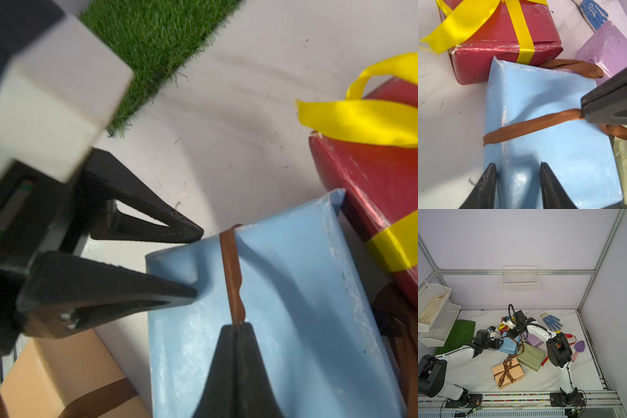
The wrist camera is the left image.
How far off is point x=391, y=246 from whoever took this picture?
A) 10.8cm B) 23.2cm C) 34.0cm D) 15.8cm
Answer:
A
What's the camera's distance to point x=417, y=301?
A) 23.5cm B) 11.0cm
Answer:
B
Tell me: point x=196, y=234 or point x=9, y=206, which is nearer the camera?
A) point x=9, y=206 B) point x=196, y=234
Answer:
A
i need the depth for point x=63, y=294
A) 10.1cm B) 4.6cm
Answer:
A
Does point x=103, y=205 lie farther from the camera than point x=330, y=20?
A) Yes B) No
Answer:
B
